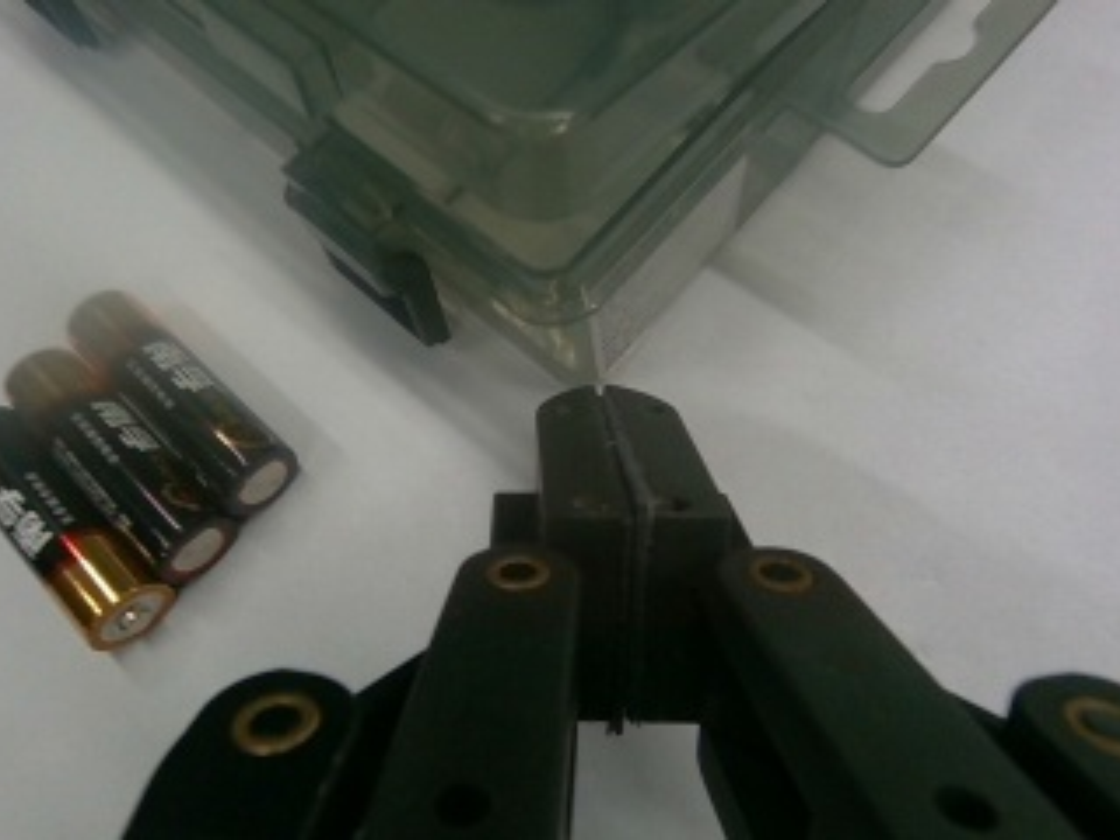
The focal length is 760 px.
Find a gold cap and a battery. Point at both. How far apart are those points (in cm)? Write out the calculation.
Gold cap: pixel (113, 596), depth ≈ 11.6 cm
Battery: pixel (85, 561), depth ≈ 11.8 cm
Difference in the image plane ≈ 0.7 cm
Depth difference = 11.8 - 11.6 = 0.2 cm
Distance = √(difference in the image plane² + depth difference²) = √(0.7² + 0.2²) = 0.7 cm
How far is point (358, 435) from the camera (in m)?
0.13
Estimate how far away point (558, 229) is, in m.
0.08
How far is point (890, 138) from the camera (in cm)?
9.7
